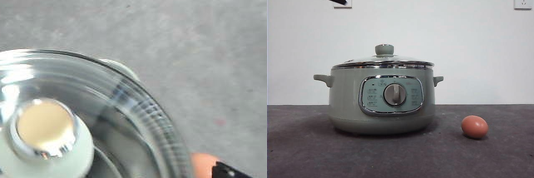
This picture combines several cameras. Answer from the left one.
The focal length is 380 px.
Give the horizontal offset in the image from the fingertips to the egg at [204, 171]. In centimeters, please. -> Roughly 13.8 cm right for the egg at [204, 171].
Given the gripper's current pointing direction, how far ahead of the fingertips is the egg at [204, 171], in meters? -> Roughly 0.270 m.
